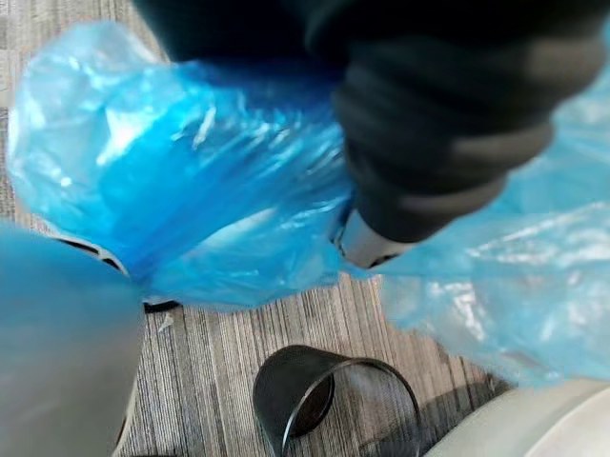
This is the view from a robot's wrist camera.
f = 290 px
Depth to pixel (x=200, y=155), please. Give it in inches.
3.7 in
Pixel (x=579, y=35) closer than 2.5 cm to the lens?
no
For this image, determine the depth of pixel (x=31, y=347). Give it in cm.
8.3 cm
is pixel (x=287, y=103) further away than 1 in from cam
yes
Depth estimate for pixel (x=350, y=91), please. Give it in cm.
5.6 cm
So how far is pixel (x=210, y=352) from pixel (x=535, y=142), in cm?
57.8 cm
